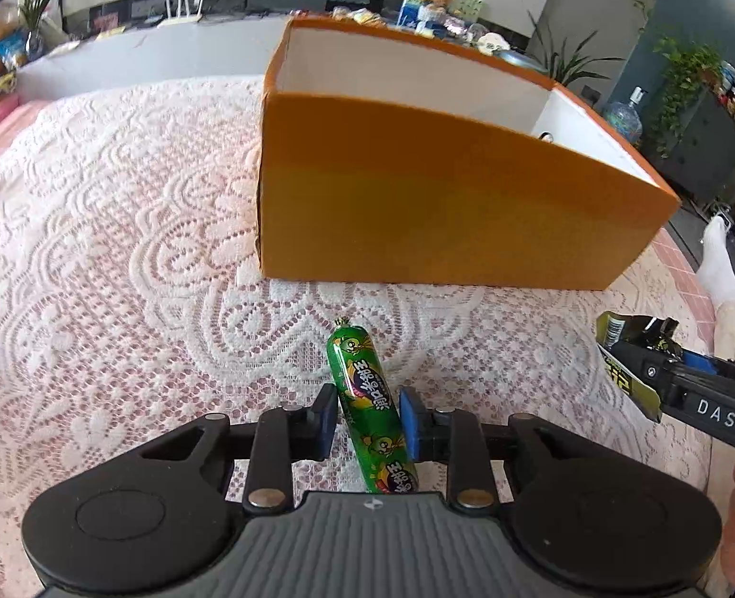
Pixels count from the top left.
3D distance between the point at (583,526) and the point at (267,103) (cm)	16.0
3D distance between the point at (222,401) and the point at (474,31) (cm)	194.7
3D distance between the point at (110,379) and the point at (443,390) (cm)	18.6
